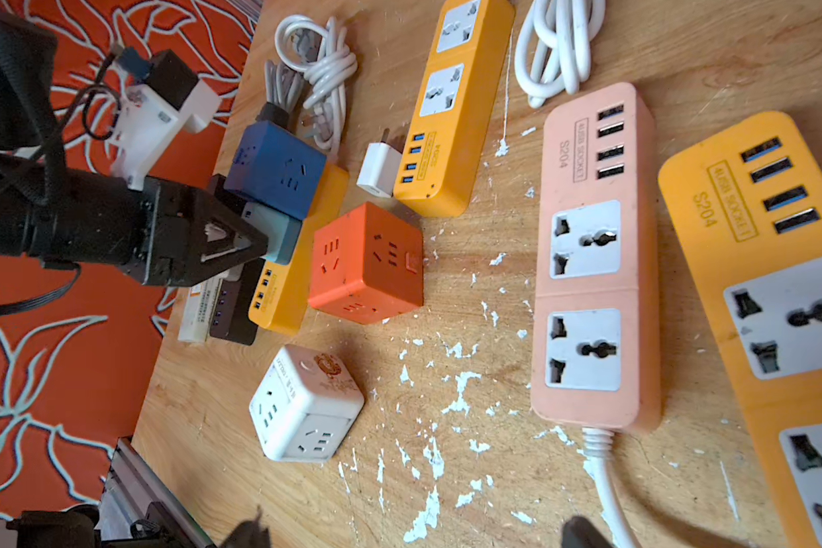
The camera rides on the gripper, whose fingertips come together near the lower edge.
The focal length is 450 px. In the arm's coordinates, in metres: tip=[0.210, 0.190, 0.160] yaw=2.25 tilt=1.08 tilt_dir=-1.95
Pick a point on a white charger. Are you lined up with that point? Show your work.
White charger: at (379, 169)
Spot straight below the gripper: (642, 523)
Offset right in the image ≈ -0.148 m
Offset up in the image ≈ 0.238 m
Image right, in the arm's axes = (cos(yaw), sin(yaw)) = (cos(2.25), sin(2.25)) = (-0.628, 0.778)
Image up, in the arm's axes = (-sin(yaw), cos(yaw)) = (-0.778, -0.628)
Move = offset right * image right + offset up * image up = -0.148 * (-0.628, 0.778) + 0.238 * (-0.778, -0.628) = (-0.092, -0.265) m
Target = tip + move = (0.210, 0.190) + (-0.092, -0.265) = (0.118, -0.075) m
Distance to move = sqrt((-0.092)^2 + (-0.265)^2) = 0.281 m
Lined up (within 0.02 m)? 0.281 >= 0.02, so no
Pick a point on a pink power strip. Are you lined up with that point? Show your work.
Pink power strip: at (591, 258)
Spot straight below the gripper: (642, 523)
Offset right in the image ≈ 0.008 m (as if seen from straight overhead; perspective puts the point's pixel left of the landing spot)
Offset up in the image ≈ 0.107 m
Image right, in the arm's axes = (cos(yaw), sin(yaw)) = (cos(2.25), sin(2.25)) = (-0.628, 0.778)
Image up, in the arm's axes = (-sin(yaw), cos(yaw)) = (-0.778, -0.628)
Move = offset right * image right + offset up * image up = 0.008 * (-0.628, 0.778) + 0.107 * (-0.778, -0.628) = (-0.088, -0.061) m
Target = tip + move = (0.210, 0.190) + (-0.088, -0.061) = (0.122, 0.129) m
Distance to move = sqrt((-0.088)^2 + (-0.061)^2) = 0.107 m
Lined up (within 0.02 m)? 0.107 >= 0.02, so no
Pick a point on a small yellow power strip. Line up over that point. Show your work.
Small yellow power strip: at (295, 275)
Spot straight below the gripper: (642, 523)
Offset right in the image ≈ -0.257 m
Offset up in the image ≈ 0.183 m
Image right, in the arm's axes = (cos(yaw), sin(yaw)) = (cos(2.25), sin(2.25)) = (-0.628, 0.778)
Image up, in the arm's axes = (-sin(yaw), cos(yaw)) = (-0.778, -0.628)
Move = offset right * image right + offset up * image up = -0.257 * (-0.628, 0.778) + 0.183 * (-0.778, -0.628) = (0.019, -0.315) m
Target = tip + move = (0.210, 0.190) + (0.019, -0.315) = (0.229, -0.125) m
Distance to move = sqrt(0.019^2 + (-0.315)^2) = 0.316 m
Lined up before the move (within 0.02 m)? 0.316 >= 0.02, so no
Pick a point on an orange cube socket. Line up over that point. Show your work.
Orange cube socket: at (367, 262)
Spot straight below the gripper: (642, 523)
Offset right in the image ≈ -0.124 m
Offset up in the image ≈ 0.140 m
Image right, in the arm's axes = (cos(yaw), sin(yaw)) = (cos(2.25), sin(2.25)) = (-0.628, 0.778)
Image up, in the arm's axes = (-sin(yaw), cos(yaw)) = (-0.778, -0.628)
Move = offset right * image right + offset up * image up = -0.124 * (-0.628, 0.778) + 0.140 * (-0.778, -0.628) = (-0.031, -0.184) m
Target = tip + move = (0.210, 0.190) + (-0.031, -0.184) = (0.179, 0.006) m
Distance to move = sqrt((-0.031)^2 + (-0.184)^2) = 0.187 m
Lined up before the move (within 0.02 m)? 0.187 >= 0.02, so no
